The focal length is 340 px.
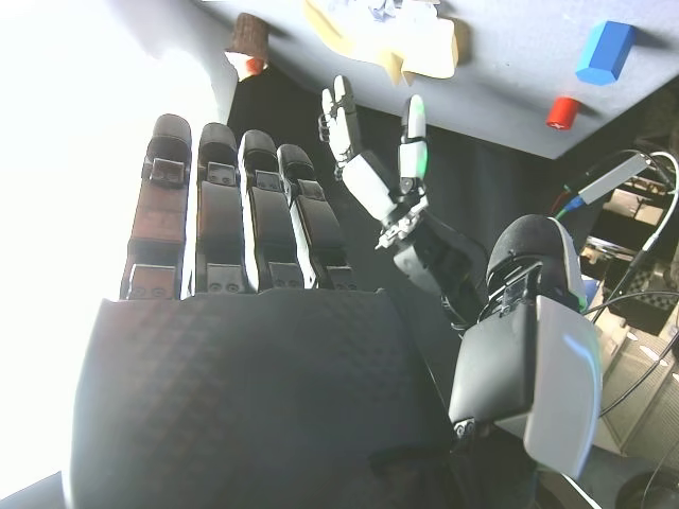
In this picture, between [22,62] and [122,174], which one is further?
[122,174]

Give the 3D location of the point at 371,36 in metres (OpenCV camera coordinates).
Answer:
(0.038, -0.293, 0.408)

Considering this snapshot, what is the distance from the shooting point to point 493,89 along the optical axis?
1.466ft

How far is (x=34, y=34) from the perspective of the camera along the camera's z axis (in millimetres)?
350

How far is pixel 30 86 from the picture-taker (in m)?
0.367

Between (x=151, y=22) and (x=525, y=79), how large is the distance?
49.6cm

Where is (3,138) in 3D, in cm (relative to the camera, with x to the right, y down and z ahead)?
(-39.1, -15.6, 36.5)

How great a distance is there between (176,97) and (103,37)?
122mm

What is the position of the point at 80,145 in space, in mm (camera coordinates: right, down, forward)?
(-349, -170, 433)

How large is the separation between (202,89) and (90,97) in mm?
174

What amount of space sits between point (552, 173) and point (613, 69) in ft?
2.108

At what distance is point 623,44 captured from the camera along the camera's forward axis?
0.244 meters

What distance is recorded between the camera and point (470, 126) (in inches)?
25.06

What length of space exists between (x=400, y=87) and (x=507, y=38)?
26.4cm

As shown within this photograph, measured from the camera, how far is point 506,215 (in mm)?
826

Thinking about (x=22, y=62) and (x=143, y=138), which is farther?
(x=143, y=138)

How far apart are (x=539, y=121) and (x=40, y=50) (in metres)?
0.663

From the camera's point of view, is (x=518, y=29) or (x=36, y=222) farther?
(x=36, y=222)

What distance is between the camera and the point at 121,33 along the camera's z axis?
41.7 cm

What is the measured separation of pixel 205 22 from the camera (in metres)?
0.501

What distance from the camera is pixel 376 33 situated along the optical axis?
39.6cm
